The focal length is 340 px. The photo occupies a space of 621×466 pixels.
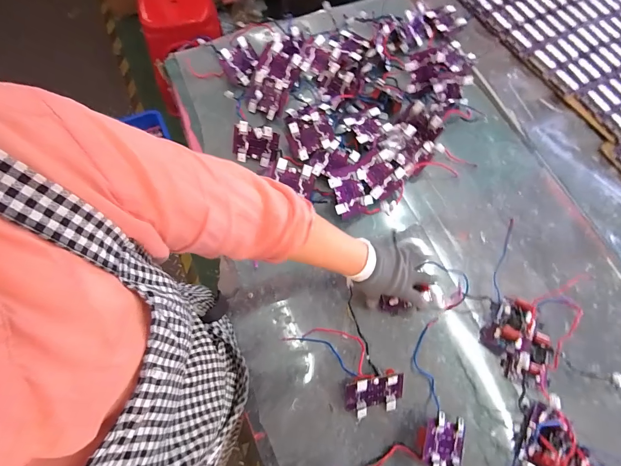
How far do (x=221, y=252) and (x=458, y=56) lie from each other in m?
0.81

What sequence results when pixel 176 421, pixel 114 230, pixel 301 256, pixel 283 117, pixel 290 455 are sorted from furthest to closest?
pixel 283 117, pixel 290 455, pixel 301 256, pixel 176 421, pixel 114 230

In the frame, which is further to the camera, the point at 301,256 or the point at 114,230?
the point at 301,256

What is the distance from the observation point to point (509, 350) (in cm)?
59.5

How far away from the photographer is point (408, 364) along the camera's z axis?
0.60 meters

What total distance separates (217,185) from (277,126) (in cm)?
50.3

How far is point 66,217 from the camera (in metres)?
0.20

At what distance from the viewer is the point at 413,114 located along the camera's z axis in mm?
746

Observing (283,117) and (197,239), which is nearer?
(197,239)

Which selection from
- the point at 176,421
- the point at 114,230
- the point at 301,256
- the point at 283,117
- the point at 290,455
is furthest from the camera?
the point at 283,117

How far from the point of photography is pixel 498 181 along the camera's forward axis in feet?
2.46

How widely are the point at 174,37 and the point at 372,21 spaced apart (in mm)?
876

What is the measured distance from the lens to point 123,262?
0.784 ft

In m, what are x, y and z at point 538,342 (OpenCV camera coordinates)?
(0.404, 0.195, 0.599)

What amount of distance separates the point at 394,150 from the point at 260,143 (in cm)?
28.5

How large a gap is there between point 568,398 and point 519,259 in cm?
25.8

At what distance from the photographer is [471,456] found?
1.851ft

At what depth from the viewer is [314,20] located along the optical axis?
928 mm

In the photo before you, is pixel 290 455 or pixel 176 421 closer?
pixel 176 421

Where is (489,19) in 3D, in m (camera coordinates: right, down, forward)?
(0.489, -0.585, 0.924)

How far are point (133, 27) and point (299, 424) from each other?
224.2 cm

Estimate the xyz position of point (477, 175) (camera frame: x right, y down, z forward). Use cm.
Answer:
(37.1, -12.7, 74.9)

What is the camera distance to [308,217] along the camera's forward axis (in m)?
0.44
